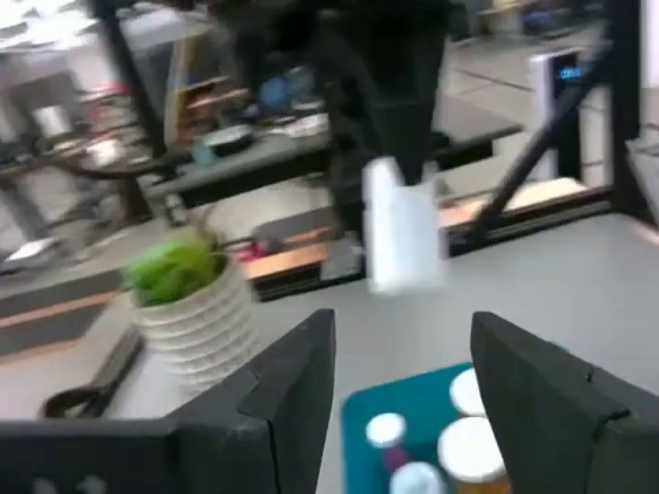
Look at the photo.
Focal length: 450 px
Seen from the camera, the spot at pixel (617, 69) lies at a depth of 52 centimetres.
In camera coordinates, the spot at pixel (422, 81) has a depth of 19 centimetres.
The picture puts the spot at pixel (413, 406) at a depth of 36 centimetres.
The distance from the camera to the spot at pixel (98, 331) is 252 centimetres.
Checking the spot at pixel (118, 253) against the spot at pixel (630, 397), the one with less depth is the spot at pixel (630, 397).
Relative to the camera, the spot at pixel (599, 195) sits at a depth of 62 centimetres.
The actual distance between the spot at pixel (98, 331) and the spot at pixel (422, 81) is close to 272 centimetres.
